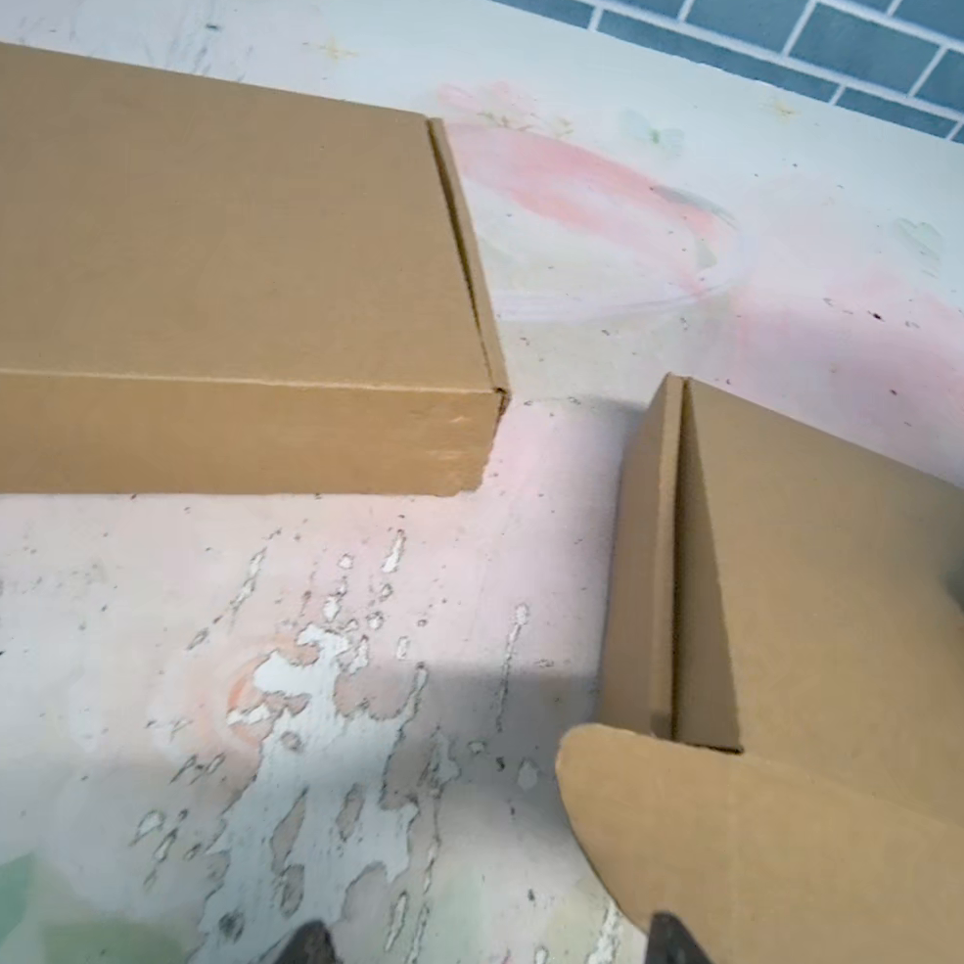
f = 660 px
the brown box at (22, 267) approach depth from the jaw tips = 0.134 m.
lateral move to align with the brown box at (22, 267) = Left: 0.123 m.
Vertical direction from the gripper's centerline to the brown box at (22, 267) in wrist view = Up.
